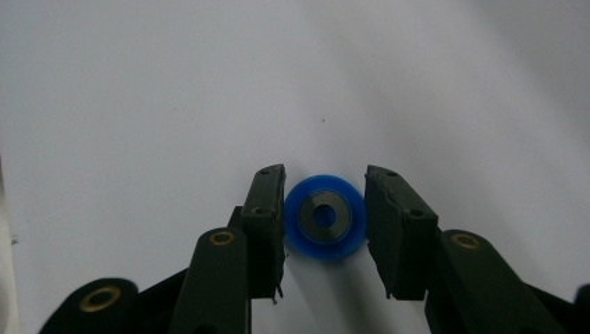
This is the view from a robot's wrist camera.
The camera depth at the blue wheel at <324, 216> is 9.0cm.
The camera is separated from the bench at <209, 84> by 13.8cm.
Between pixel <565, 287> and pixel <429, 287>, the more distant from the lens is pixel <565, 287>.
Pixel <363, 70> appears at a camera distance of 13.5cm.
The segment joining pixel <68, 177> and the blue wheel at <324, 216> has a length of 11.2cm.
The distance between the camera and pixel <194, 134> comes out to 13.0cm.
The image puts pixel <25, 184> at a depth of 12.8cm.
